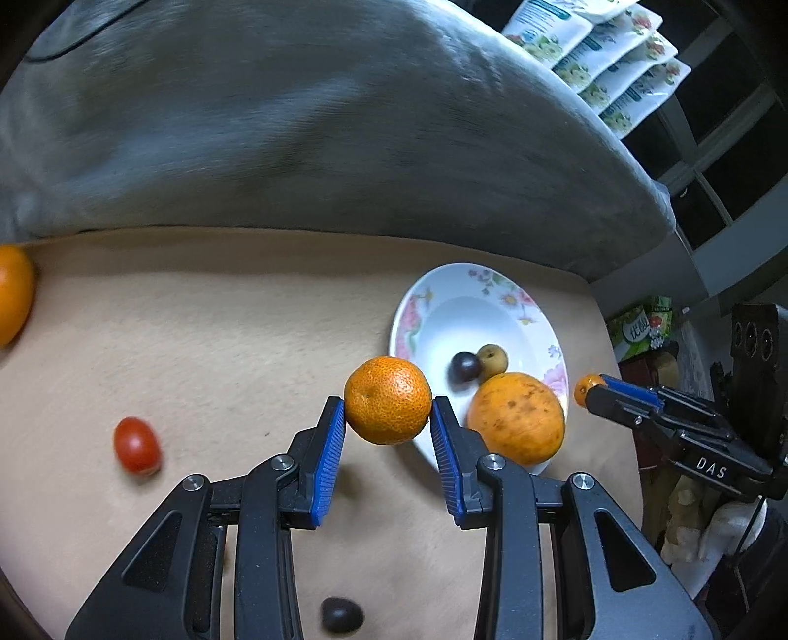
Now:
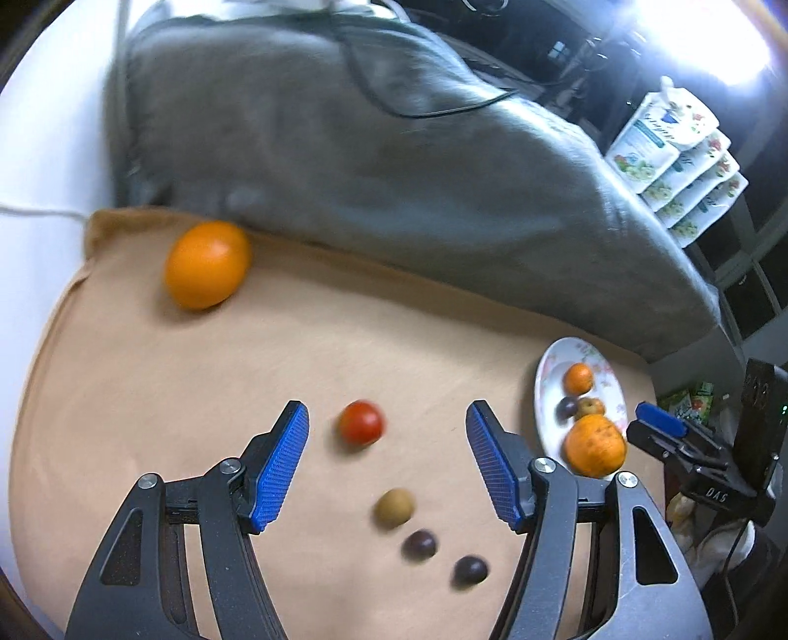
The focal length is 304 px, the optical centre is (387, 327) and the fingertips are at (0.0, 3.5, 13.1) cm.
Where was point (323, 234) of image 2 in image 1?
[76, 219]
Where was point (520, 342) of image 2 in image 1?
[372, 283]
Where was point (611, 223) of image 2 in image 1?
[468, 70]
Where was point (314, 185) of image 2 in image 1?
[46, 169]
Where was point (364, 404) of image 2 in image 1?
[129, 423]
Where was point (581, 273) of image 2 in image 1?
[443, 163]
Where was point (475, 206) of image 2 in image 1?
[213, 104]
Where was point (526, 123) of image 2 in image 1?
out of view
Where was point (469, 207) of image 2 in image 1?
[204, 110]
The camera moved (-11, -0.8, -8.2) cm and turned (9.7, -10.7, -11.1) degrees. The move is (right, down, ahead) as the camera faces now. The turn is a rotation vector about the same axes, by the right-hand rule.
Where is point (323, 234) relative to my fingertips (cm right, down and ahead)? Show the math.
In image 1: (76, 219)
Lens distortion: too large to triangulate
Estimated depth: about 23.8 cm
Right of the camera: about -5.2 cm
Down from the camera: about -7.7 cm
From the fingertips = (right, down, depth) - fingertips = (-5.2, -7.7, 23.8) - (0.0, 3.5, 13.1) = (-5.2, -11.2, 10.7) cm
Between the fingers? no
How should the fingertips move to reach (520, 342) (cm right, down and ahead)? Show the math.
In image 1: (372, 283)
Lens distortion: too large to triangulate
Estimated depth: about 31.3 cm
Right of the camera: about 14.8 cm
Down from the camera: about 1.7 cm
From the fingertips = (right, down, depth) - fingertips = (14.8, 1.7, 31.3) - (0.0, 3.5, 13.1) = (14.8, -1.8, 18.2) cm
Between the fingers? no
